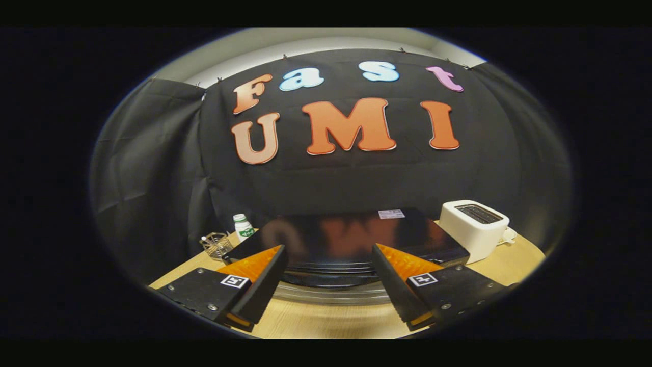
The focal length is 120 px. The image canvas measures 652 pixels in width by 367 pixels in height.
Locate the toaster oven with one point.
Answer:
[351, 235]

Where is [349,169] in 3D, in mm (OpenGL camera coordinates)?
(103, 110, -521)

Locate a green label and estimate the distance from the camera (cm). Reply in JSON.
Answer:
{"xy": [247, 232], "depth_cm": 34.3}

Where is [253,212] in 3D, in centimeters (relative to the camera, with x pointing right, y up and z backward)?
(-44.5, -11.3, -62.5)

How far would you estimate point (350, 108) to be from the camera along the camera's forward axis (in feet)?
1.413

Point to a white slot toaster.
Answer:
(474,228)

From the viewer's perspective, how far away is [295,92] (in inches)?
16.52

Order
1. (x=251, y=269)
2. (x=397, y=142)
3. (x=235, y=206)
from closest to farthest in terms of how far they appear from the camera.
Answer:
(x=251, y=269) → (x=397, y=142) → (x=235, y=206)

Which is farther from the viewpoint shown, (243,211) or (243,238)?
(243,211)

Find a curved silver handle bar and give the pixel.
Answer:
(331, 295)

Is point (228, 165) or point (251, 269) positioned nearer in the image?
point (251, 269)

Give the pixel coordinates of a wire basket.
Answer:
(216, 245)

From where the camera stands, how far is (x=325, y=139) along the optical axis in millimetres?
493

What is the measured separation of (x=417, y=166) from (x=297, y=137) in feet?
2.006

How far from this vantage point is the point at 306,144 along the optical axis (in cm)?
50.7

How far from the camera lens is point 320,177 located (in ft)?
1.796

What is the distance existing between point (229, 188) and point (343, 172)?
678 mm

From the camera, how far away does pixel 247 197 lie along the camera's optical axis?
60.3 cm

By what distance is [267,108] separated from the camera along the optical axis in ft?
1.477

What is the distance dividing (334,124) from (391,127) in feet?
0.866

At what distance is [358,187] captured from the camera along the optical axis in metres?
0.537

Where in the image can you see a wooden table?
(514, 262)

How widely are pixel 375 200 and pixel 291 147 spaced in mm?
474
